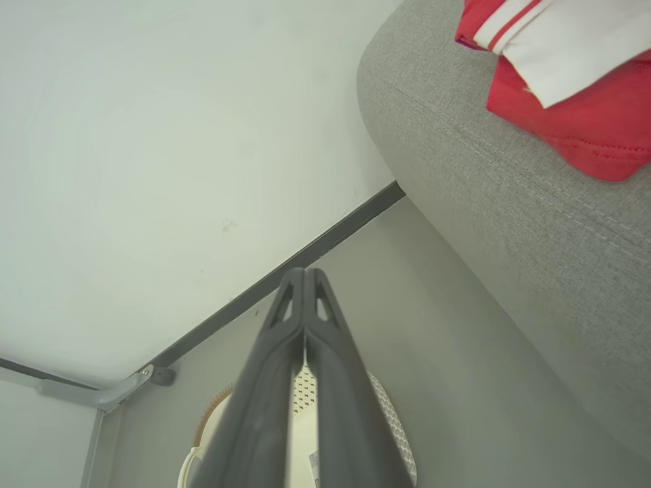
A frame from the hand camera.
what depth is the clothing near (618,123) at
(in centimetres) 14.5 cm.
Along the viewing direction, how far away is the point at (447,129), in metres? 0.271 m.
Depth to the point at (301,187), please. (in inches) 25.7 in.
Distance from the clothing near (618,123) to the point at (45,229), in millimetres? 779 mm.
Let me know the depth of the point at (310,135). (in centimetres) 59.2 cm.
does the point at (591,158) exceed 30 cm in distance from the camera Nope.
